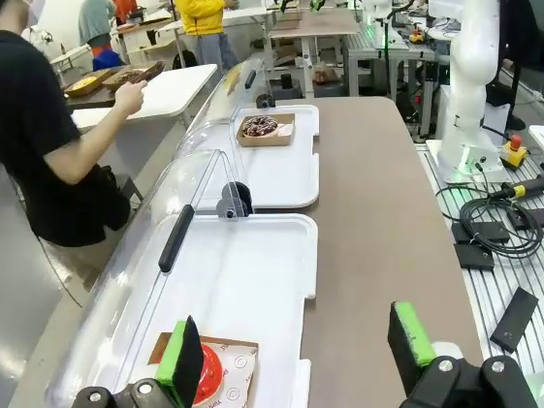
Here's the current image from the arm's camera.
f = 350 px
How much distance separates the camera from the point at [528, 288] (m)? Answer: around 0.61 metres
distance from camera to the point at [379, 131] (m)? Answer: around 0.88 metres
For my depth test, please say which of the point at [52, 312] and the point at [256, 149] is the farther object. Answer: the point at [52, 312]
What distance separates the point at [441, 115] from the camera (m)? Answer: around 2.25 metres
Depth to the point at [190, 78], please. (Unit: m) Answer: around 1.50 metres
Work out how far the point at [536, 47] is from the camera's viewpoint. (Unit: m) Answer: around 1.57 metres
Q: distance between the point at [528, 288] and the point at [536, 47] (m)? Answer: around 1.85 metres
